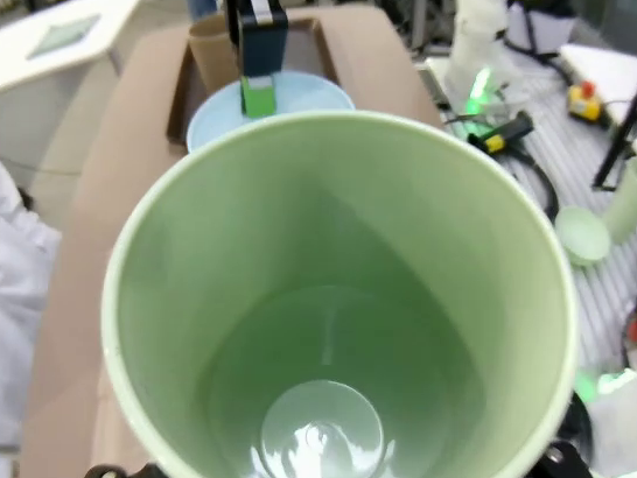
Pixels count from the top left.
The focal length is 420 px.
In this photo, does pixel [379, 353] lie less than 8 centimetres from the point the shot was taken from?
nope

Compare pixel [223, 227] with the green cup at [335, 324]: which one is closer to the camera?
pixel [223, 227]

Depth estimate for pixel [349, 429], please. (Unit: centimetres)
16.7 centimetres

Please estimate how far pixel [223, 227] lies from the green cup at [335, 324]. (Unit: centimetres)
6.6 centimetres

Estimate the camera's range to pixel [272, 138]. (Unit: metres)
0.107 metres

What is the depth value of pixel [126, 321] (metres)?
0.078 metres

